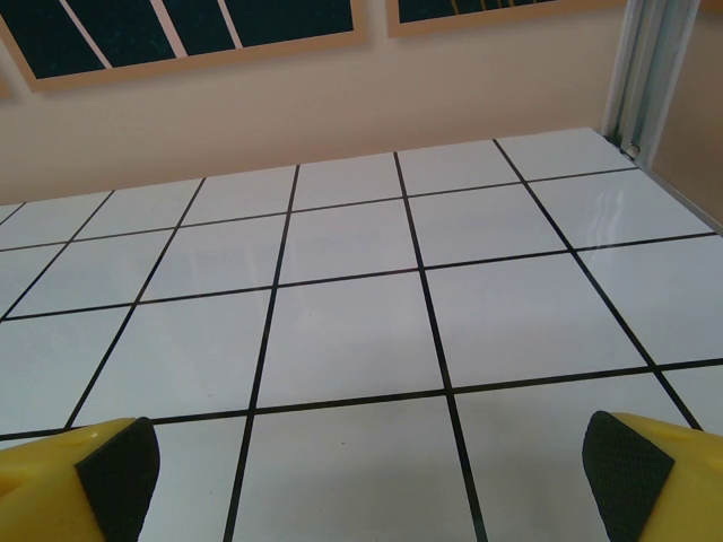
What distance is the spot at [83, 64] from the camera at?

roughly 41.7 cm

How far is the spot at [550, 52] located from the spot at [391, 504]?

roughly 42.8 cm

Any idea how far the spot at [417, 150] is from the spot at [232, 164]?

roughly 19.6 cm

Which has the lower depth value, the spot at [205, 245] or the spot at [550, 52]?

the spot at [205, 245]

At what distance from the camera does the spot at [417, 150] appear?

roughly 44.7 cm

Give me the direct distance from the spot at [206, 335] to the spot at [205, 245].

roughly 10.8 cm

